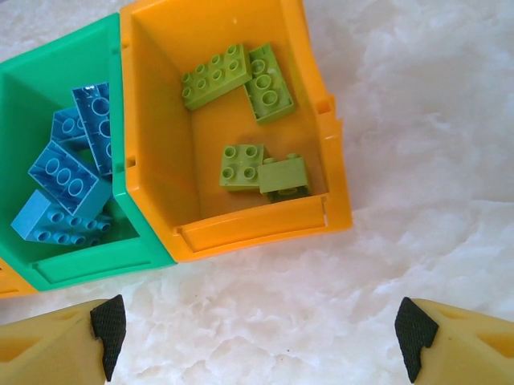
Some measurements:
Prompt: In the image, does the lime green rectangular plastic brick seen at (227, 71) appear up or down from the orange bin seen at (173, 143)?
Response: up

Prompt: right or left: to end up in the horizontal centre of the frame, which way does the orange bin seen at (173, 143) move?
Response: right

